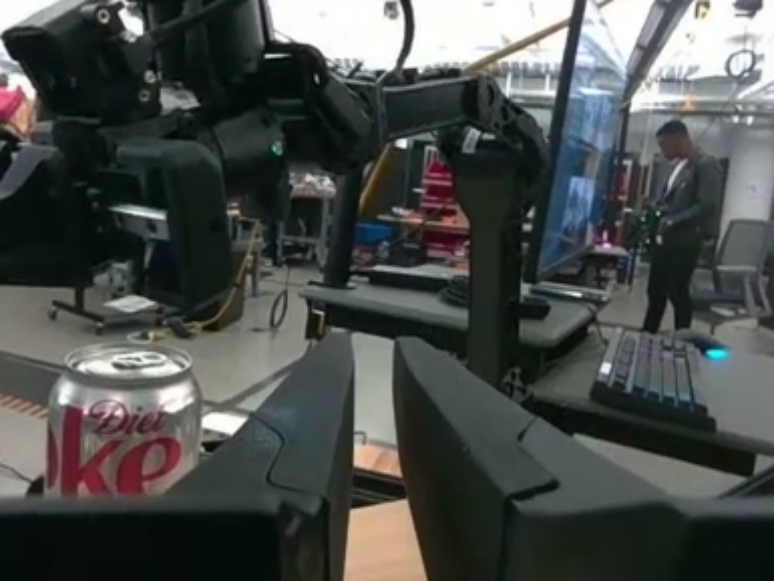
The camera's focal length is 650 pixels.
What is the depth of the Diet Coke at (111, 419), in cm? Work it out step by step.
Actual size ~ 6.3 cm
Edge pixels: (47, 419), (202, 419)
Apparent size = 202 - 47 = 155 px
Distance from the camera = focal length * actual size / apparent size = 650 * 6.3 / 155 = 26.4 cm
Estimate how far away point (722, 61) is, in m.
4.627
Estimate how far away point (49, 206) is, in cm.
25.9
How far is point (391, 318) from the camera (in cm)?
112.8
